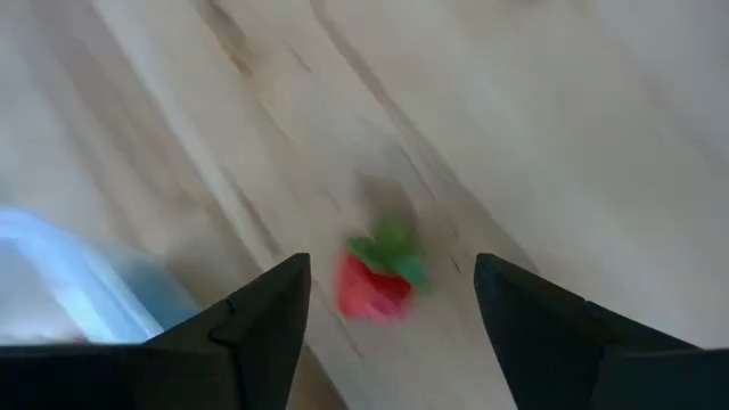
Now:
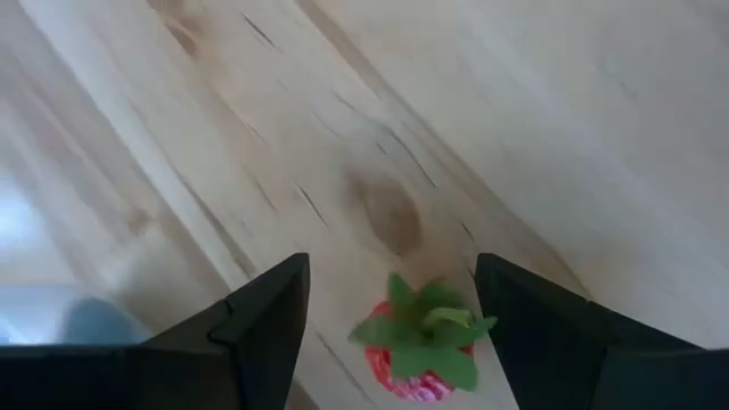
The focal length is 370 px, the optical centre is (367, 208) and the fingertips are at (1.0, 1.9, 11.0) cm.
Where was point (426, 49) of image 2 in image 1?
[433, 87]
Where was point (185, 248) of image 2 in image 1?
[221, 227]
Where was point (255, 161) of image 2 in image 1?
[285, 160]
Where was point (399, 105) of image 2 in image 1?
[408, 128]
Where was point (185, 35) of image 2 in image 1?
[240, 60]
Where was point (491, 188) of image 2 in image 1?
[476, 197]
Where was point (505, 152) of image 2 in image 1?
[489, 171]
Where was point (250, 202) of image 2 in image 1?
[278, 191]
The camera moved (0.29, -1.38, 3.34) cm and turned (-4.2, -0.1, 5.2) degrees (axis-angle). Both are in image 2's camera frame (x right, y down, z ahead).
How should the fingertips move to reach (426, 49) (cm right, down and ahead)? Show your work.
In image 1: (433, 87)
Lens distortion: small
Corrected for the turn = (433, 87) rotated by (4.2, 0.1, -5.2) degrees = (423, 50)
Shift in x = 423 - 426 = -3 px, too small to triangulate
Depth by eye ≈ 13.0 cm
Right of the camera = (x - centre x) * depth / focal length = (426 - 367) * 13.0 / 370 = 2.1 cm
Down from the camera = (y - centre y) * depth / focal length = (49 - 208) * 13.0 / 370 = -5.6 cm
Offset = (right, down, depth) - fingertips = (2.1, -5.6, 13.0) - (1.0, 1.9, 11.0) = (1.1, -7.5, 2.0) cm
If I closed now, would that point be between the fingertips? no
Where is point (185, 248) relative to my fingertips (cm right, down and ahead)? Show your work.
In image 1: (221, 227)
Lens distortion: small
Corrected for the turn = (221, 227) rotated by (4.2, 0.1, -5.2) degrees = (223, 213)
Shift in x = 223 - 185 = 38 px
Pixels from centre = 223 - 367 = -144 px
Depth = (focal length * move right - pixels from centre * move ahead) / shift = (370 * 0.29 - (-144) * 3.34) / 38 = (107.3 - (-480.96)) / 38 = 588.26 / 38 = 15.5 cm
Right of the camera = (x - centre x) * depth / focal length = (185 - 367) * 15.5 / 370 = -7.6 cm
Down from the camera = (y - centre y) * depth / focal length = (248 - 208) * 15.5 / 370 = 1.7 cm
Offset = (right, down, depth) - fingertips = (-7.6, 1.7, 15.5) - (1.0, 1.9, 11.0) = (-8.6, -0.2, 4.5) cm
If I closed now, would that point be between the fingertips? no
